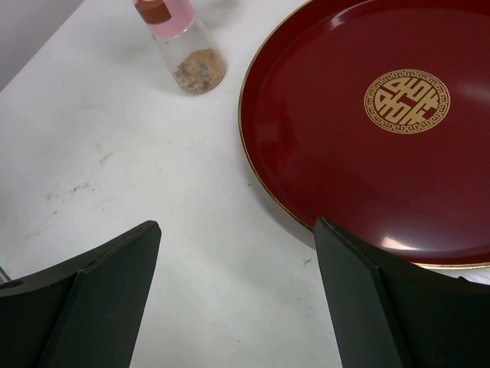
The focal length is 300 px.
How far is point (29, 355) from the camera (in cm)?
6.4
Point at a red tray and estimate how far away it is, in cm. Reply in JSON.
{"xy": [364, 99], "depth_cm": 28.2}
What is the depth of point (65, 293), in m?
0.07
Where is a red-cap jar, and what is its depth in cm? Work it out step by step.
Position in the image: (193, 57)
Edges: (161, 51), (204, 26)
Apparent size = sqrt((204 - 161)**2 + (51 - 26)**2) = 50 px
True size ~ 5.2 cm
Distance from the camera = focal length * true size / apparent size = 300 * 5.2 / 50 = 31.2 cm
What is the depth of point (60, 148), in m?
0.38
